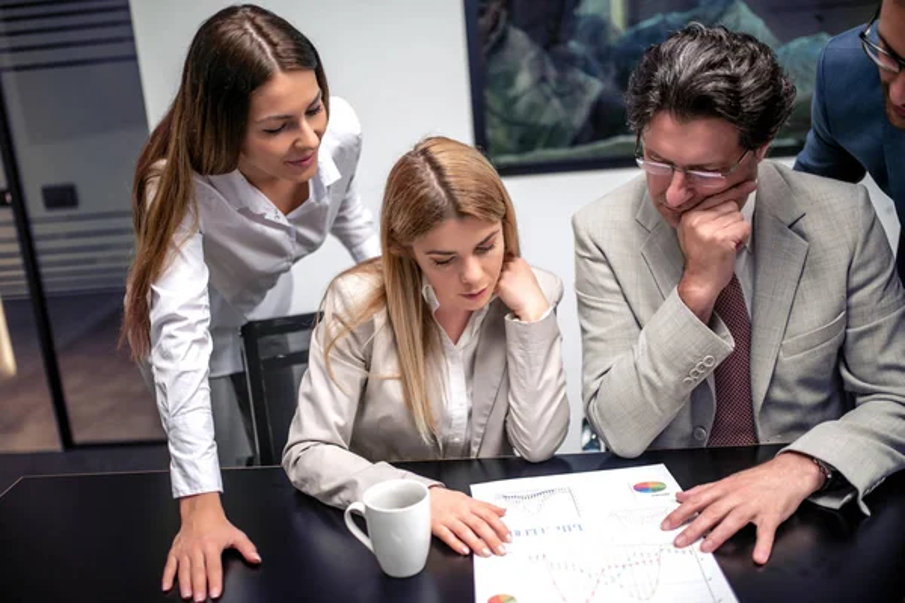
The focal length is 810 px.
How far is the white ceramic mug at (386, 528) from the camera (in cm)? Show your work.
Edge pixels: (393, 479), (393, 577)
Actual size: about 12.8 cm
Size in the image = 577 - 479 = 98 px
Distance from the camera = focal length * actual size / size in the image = 810 * 12.8 / 98 = 105.8 cm
